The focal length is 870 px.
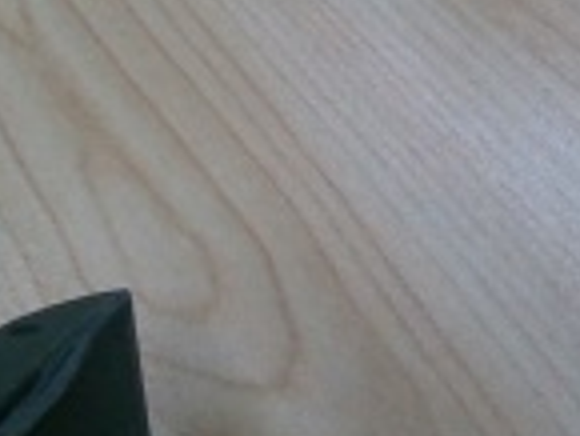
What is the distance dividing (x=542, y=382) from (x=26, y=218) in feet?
0.23

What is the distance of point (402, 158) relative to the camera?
0.12 meters

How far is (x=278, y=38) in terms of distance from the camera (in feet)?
0.43

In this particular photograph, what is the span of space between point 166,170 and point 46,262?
1.9 cm

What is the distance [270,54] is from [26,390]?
0.07m

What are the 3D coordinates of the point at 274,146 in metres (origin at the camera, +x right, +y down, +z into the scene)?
(-0.002, -0.010, 0.123)

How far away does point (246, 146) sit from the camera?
124mm

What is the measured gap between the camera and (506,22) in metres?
0.13

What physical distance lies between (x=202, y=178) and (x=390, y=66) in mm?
31

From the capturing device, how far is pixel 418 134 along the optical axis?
120mm

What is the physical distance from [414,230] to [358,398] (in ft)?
0.08

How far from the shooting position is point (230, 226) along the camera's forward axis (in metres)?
0.12

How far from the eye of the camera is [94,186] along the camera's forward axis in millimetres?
125

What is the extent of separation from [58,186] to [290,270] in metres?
0.03

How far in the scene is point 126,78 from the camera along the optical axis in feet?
0.44

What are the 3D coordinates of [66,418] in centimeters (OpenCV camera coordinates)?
(-1.7, 1.6, 7.5)

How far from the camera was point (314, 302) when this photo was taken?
11.0cm

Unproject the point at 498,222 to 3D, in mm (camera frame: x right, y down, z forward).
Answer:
(27, 0, 111)
